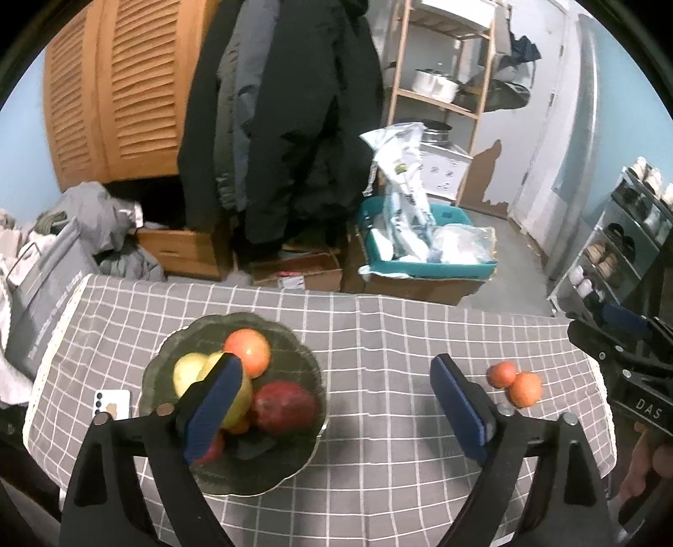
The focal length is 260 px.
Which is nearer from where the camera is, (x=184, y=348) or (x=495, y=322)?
(x=184, y=348)

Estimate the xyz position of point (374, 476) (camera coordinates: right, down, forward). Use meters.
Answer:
(0.045, 0.220, 0.232)

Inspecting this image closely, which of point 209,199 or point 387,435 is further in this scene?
point 209,199

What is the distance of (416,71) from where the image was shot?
1.948 ft

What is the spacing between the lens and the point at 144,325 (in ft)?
1.136

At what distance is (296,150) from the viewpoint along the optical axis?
18.90 inches

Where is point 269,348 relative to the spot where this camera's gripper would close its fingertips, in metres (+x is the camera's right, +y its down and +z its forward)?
(-0.085, 0.049, 0.193)

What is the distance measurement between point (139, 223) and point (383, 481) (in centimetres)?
100.9

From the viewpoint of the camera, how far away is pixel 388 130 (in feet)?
1.558

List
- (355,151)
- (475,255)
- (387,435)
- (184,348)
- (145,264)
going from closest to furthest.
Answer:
(387,435)
(184,348)
(355,151)
(475,255)
(145,264)

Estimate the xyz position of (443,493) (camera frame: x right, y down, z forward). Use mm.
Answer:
(138, 267, 225)

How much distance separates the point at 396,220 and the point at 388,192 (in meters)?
0.072

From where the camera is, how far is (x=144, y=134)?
0.483 metres

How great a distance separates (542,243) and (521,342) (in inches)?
61.03

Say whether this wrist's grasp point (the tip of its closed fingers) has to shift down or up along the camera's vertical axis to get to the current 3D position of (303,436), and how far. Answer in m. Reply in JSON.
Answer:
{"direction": "down", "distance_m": 0.137}

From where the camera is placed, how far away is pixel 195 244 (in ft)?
2.494

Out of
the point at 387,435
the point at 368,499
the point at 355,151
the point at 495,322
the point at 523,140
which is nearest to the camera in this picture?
the point at 368,499

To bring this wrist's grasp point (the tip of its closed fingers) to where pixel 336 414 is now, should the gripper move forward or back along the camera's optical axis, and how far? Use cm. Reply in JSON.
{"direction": "forward", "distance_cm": 16.2}

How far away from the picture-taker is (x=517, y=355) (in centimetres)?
39.5

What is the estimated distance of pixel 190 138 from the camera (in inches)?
18.16

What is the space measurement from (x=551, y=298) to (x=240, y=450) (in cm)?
157.3

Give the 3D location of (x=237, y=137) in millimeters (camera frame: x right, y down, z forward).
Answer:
(-206, -308, 454)

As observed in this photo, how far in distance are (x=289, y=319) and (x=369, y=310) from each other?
126 millimetres

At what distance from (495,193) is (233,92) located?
185.0 cm

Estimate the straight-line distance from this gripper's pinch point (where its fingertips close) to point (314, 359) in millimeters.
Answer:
184

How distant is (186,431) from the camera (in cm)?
6.0

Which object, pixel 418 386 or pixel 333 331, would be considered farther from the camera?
pixel 333 331
